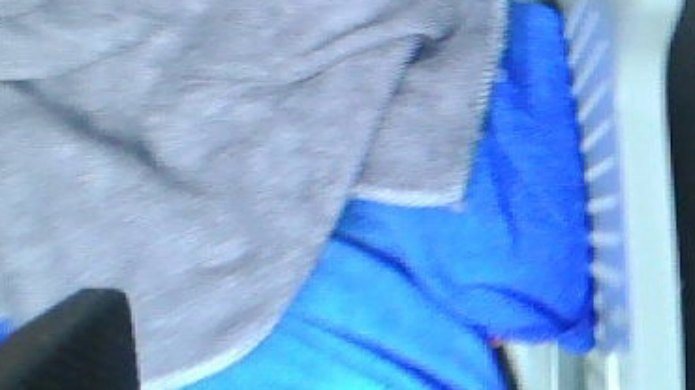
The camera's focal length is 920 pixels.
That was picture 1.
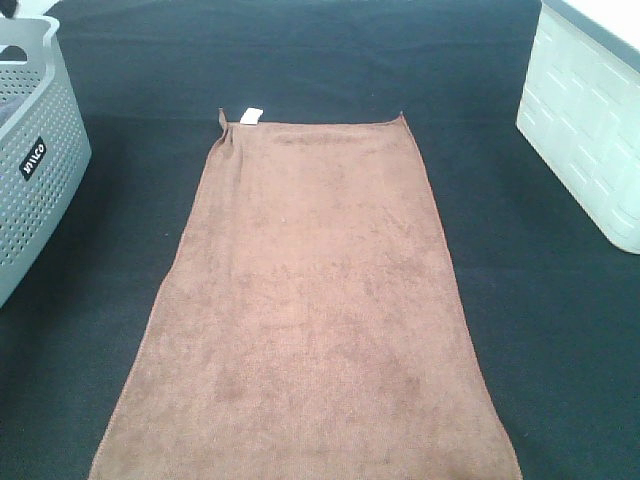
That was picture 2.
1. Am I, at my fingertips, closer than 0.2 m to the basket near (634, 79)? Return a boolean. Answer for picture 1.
True
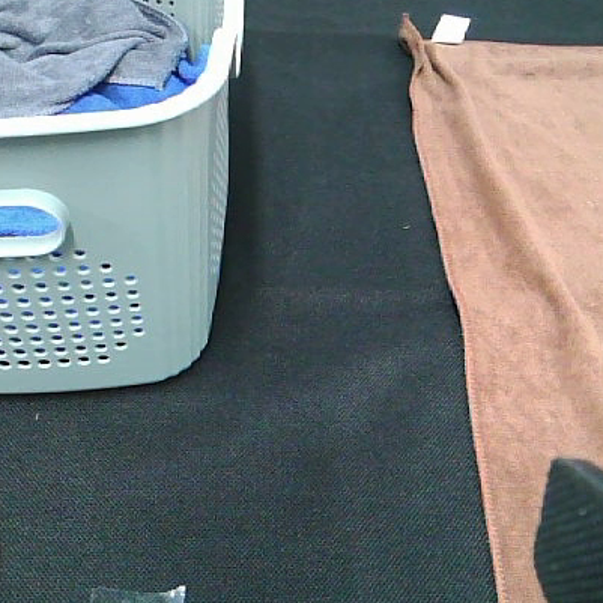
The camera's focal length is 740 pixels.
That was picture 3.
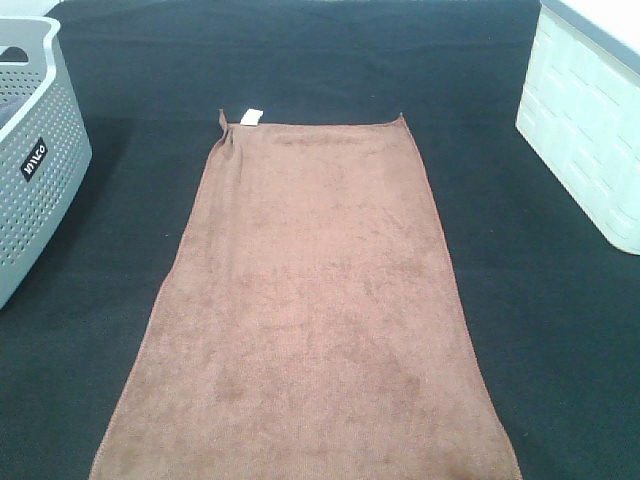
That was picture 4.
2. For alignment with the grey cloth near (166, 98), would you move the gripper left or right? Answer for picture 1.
Left.
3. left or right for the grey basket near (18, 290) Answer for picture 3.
Left.
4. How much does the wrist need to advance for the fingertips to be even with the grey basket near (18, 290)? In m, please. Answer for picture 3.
0.231 m.
